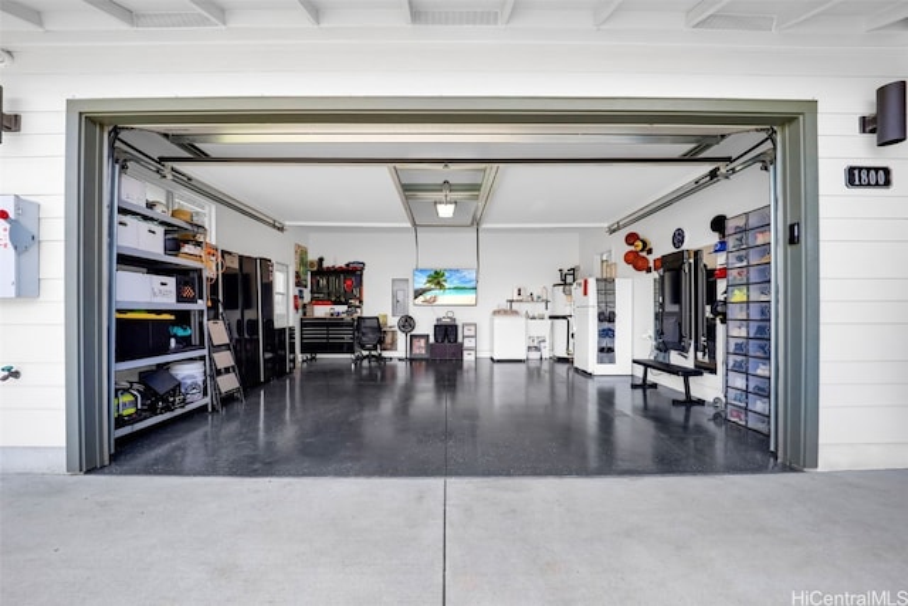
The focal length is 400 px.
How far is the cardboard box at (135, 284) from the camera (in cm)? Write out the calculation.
Opposite edges: (115, 286), (149, 286)
Actual size ~ 29.6 cm
Apparent size = 149 - 115 = 34 px
Depth = focal length * actual size / apparent size = 400 * 29.6 / 34 = 348.2 cm
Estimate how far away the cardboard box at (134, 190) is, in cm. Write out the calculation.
Opposite edges: (121, 174), (144, 207)
Actual size ~ 34.2 cm
Apparent size = sqrt((144 - 121)**2 + (207 - 174)**2) = 40 px
Depth = focal length * actual size / apparent size = 400 * 34.2 / 40 = 342.0 cm
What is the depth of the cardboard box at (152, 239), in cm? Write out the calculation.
Opposite edges: (151, 222), (151, 252)
Actual size ~ 27.2 cm
Apparent size = 252 - 222 = 30 px
Depth = focal length * actual size / apparent size = 400 * 27.2 / 30 = 362.7 cm
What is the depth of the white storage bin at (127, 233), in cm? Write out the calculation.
Opposite edges: (127, 216), (127, 246)
Actual size ~ 26.1 cm
Apparent size = 246 - 216 = 30 px
Depth = focal length * actual size / apparent size = 400 * 26.1 / 30 = 348.0 cm
